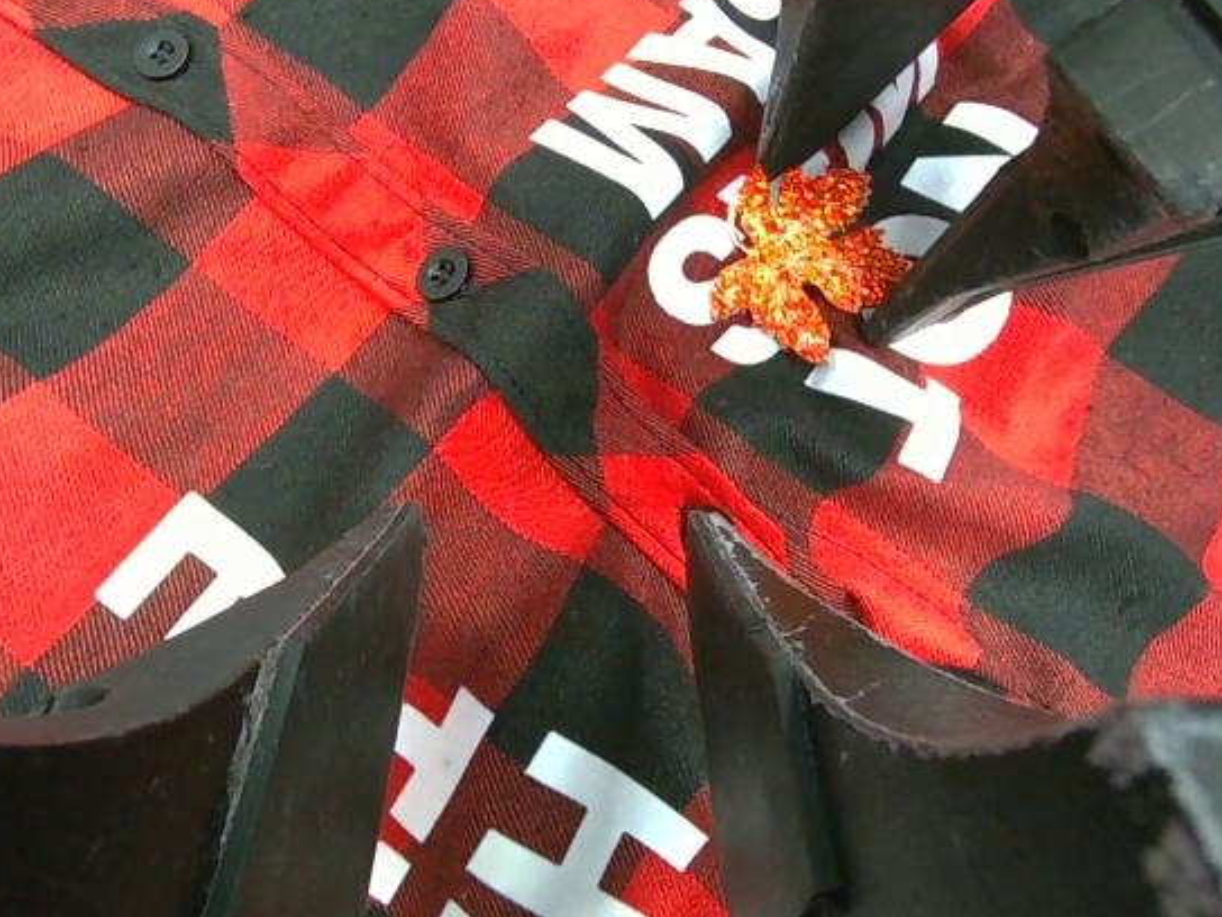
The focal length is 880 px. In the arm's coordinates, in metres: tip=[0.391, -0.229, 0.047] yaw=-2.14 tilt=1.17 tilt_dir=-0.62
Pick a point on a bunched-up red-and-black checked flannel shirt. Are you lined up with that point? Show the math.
Bunched-up red-and-black checked flannel shirt: pixel (198, 86)
Going straight down, the gripper lands at: (540, 553)
Offset right in the image ≈ -0.078 m
Offset up in the image ≈ 0.100 m
Image right, in the arm's axes = (cos(yaw), sin(yaw)) = (cos(-2.14), sin(-2.14)) = (-0.539, -0.842)
Image up, in the arm's axes = (-sin(yaw), cos(yaw)) = (0.842, -0.539)
Move = offset right * image right + offset up * image up = -0.078 * (-0.539, -0.842) + 0.100 * (0.842, -0.539) = (0.126, 0.012) m
New position = tip + move = (0.391, -0.229) + (0.126, 0.012) = (0.517, -0.217) m
Length of the move = sqrt(0.126^2 + 0.012^2) = 0.127 m
Lined up (within 0.02 m)? 0.127 >= 0.02, so no
